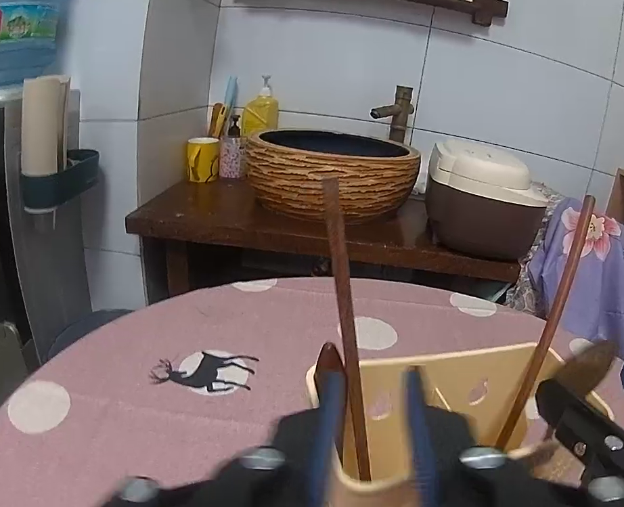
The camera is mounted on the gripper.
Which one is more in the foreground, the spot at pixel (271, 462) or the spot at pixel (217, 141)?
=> The spot at pixel (271, 462)
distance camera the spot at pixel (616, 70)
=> Roughly 92.8 centimetres
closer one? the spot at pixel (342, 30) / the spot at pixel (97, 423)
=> The spot at pixel (97, 423)
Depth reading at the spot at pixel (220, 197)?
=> Roughly 92.4 centimetres
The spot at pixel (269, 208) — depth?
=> Roughly 86.9 centimetres
